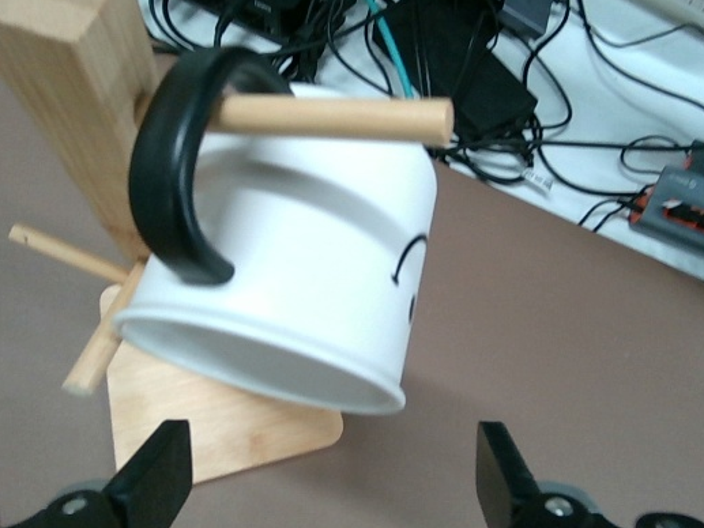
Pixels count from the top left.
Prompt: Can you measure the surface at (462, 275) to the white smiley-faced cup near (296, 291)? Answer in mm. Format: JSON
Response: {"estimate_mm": 350}

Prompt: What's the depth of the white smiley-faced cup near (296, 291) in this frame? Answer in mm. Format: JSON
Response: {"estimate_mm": 139}

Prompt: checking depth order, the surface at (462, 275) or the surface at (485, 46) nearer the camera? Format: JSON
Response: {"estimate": "surface at (462, 275)"}

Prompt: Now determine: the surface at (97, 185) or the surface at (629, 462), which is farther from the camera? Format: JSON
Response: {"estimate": "surface at (629, 462)"}

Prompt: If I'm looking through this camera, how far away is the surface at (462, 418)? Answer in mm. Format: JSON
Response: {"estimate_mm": 420}

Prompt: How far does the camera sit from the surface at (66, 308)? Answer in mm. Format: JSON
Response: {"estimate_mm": 421}

